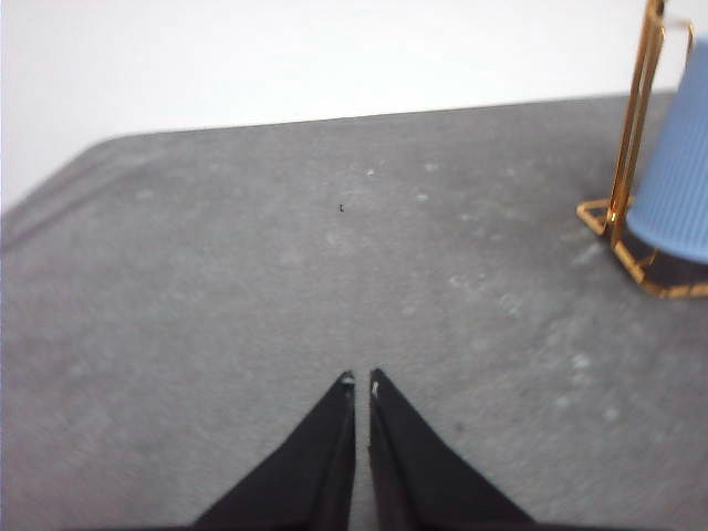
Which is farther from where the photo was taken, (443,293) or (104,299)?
(104,299)

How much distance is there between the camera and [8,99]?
672 mm

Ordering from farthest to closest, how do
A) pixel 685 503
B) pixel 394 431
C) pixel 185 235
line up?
pixel 185 235 > pixel 685 503 > pixel 394 431

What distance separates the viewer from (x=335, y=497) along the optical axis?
0.090m

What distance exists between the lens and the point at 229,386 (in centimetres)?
28.7

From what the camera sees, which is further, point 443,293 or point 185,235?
point 185,235

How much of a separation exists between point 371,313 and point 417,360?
0.053 meters

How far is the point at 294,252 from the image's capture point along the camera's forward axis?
1.329ft

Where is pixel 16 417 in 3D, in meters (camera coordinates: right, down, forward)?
(-0.192, 0.084, 0.278)

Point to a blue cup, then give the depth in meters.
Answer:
[676,167], 0.282 meters

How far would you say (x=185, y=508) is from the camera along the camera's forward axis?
0.227m

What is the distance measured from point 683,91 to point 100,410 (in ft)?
1.200

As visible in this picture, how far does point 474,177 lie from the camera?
502 millimetres

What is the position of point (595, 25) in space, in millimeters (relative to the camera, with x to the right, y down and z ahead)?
(298, -308, 646)

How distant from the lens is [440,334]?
12.25 inches

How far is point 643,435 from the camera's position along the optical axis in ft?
0.797

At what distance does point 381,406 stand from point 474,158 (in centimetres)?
47.6

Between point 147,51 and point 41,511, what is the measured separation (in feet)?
1.924
